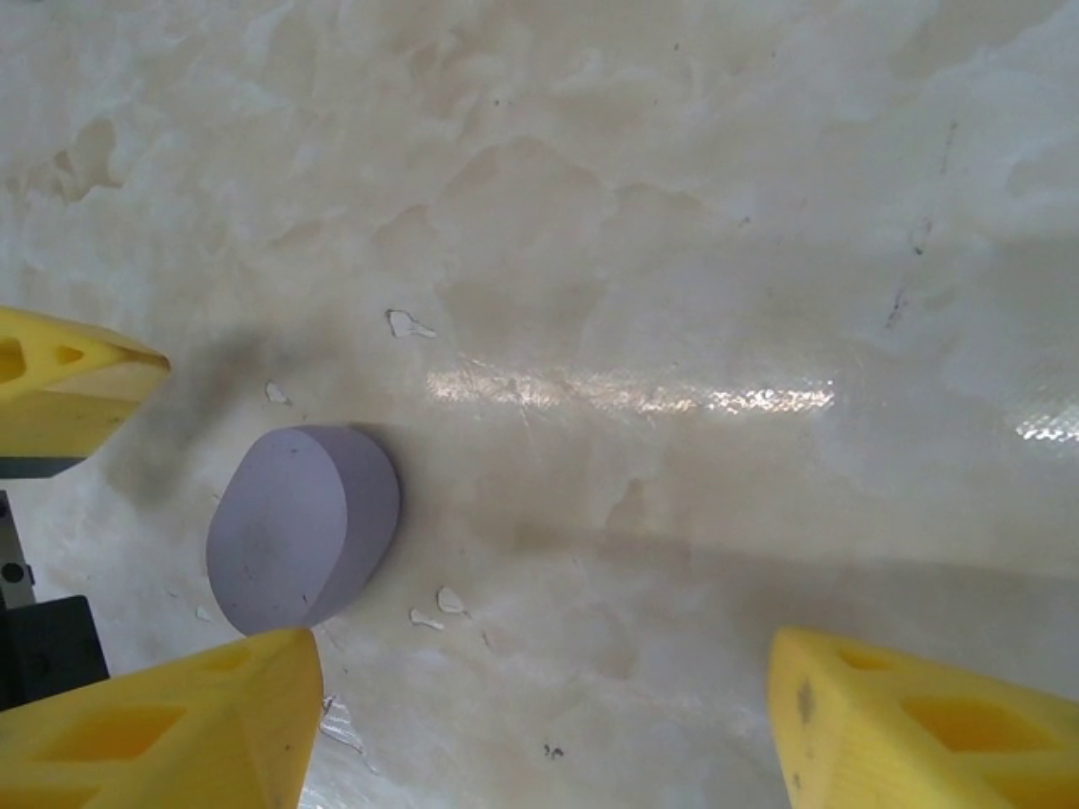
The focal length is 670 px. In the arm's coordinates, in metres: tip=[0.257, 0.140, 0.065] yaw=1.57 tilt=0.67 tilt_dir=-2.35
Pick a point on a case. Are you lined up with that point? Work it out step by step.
Case: at (304, 523)
Spot straight below the gripper: (669, 575)
Gap right in the image ≈ -0.081 m
Gap up in the image ≈ 0.009 m
Image right, in the arm's axes = (cos(yaw), sin(yaw)) = (cos(1.57), sin(1.57)) = (0.001, 1.000)
Image up, in the arm's axes = (-sin(yaw), cos(yaw)) = (-1.000, 0.001)
Move = gap right × image right + gap up × image up = -0.081 × (0.001, 1.000) + 0.009 × (-1.000, 0.001) = (-0.009, -0.081) m
Goal = tip + move = (0.257, 0.140) + (-0.009, -0.081) = (0.248, 0.059) m
Distance to move = √((-0.009)² + (-0.081)²) = 0.081 m
Lined up (within 0.02 m)? 0.081 ≥ 0.02, so no
